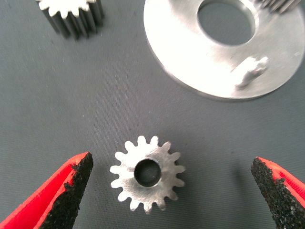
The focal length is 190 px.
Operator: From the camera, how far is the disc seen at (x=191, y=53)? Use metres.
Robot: 0.138 m or so.
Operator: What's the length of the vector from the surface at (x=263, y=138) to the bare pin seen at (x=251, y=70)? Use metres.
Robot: The distance is about 0.053 m.
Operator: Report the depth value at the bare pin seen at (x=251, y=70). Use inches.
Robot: 4.5 in, roughly.
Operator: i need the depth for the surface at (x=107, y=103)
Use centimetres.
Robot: Looks like 13.2 cm.
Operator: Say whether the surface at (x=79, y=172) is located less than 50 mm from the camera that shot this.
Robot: No.
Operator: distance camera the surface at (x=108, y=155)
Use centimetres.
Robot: 12.4 cm, roughly.
